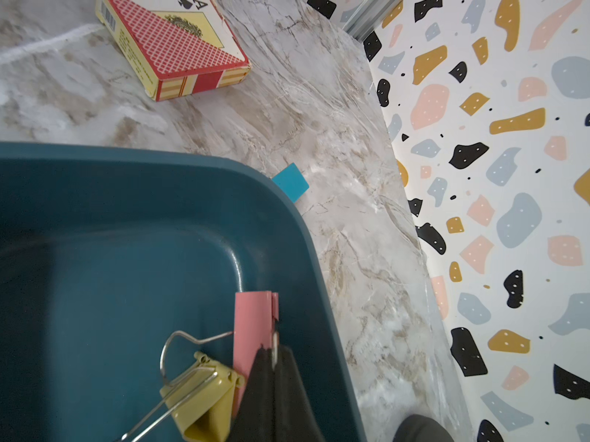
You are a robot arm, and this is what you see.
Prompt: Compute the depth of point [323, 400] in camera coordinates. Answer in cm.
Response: 13.3

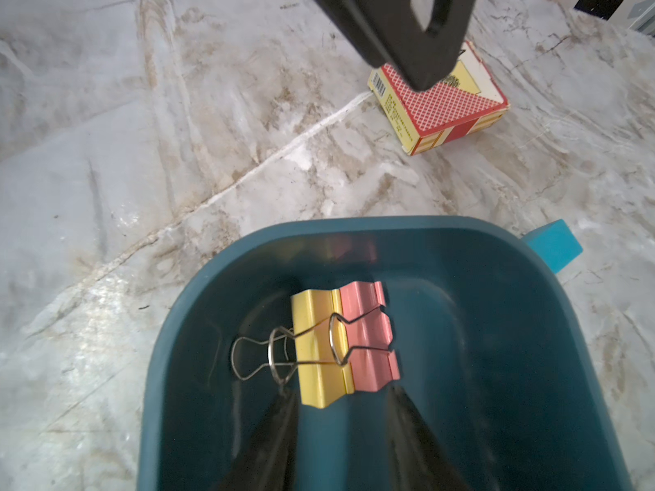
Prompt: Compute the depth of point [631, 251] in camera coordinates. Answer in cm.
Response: 21.4

